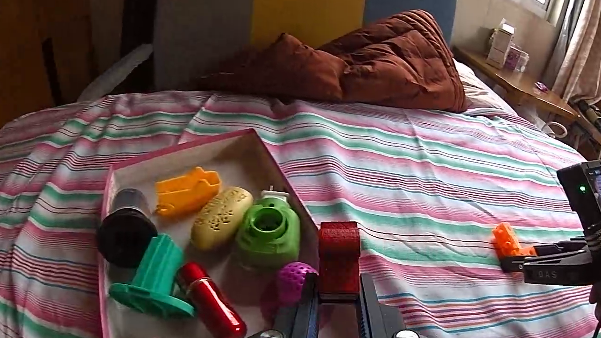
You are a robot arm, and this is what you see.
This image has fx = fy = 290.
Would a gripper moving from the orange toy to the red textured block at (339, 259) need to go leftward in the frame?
No
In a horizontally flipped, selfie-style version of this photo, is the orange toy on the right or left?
Right
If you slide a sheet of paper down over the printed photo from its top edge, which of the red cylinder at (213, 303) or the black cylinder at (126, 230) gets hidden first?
The black cylinder
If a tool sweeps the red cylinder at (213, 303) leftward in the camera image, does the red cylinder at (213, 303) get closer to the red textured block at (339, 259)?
No
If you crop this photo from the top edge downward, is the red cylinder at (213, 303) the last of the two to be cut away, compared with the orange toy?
Yes
